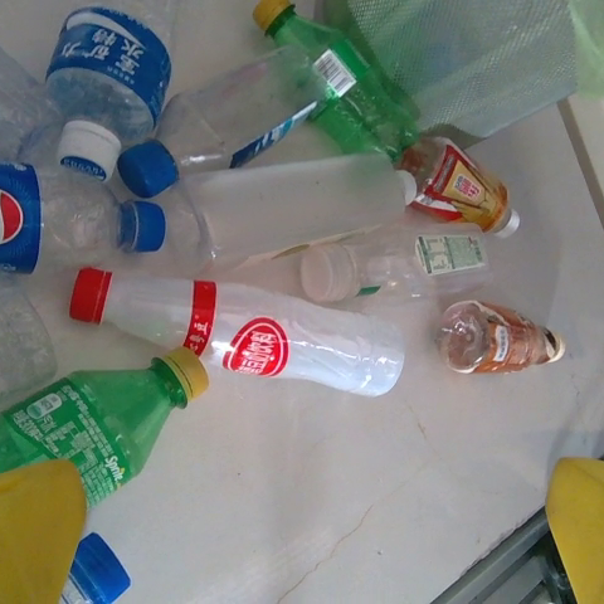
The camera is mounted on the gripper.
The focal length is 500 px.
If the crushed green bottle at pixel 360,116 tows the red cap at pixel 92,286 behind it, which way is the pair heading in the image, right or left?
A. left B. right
B
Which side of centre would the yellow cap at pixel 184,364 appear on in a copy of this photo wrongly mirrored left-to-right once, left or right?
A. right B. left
A
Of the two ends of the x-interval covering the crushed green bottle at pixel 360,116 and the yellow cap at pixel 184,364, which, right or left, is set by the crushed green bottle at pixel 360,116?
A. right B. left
A
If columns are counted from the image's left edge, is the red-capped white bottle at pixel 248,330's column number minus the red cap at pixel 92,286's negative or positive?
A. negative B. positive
B
